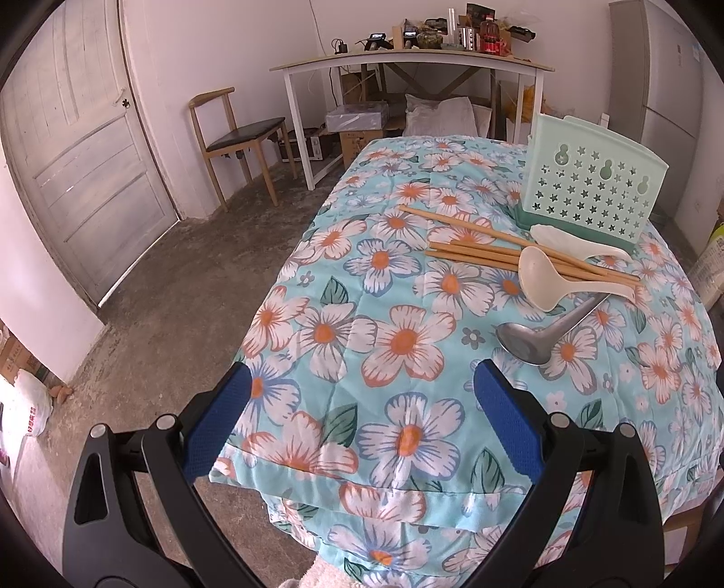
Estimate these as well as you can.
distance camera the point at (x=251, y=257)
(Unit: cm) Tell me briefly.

109.3 centimetres from the camera.

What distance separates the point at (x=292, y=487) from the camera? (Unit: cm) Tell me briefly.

Roughly 13.9 centimetres.

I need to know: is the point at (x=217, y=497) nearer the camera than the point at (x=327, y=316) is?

no

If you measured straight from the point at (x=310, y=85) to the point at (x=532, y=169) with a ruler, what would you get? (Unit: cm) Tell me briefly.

Just about 228.5 centimetres.

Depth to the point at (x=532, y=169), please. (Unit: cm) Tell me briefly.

24.0 centimetres, roughly.

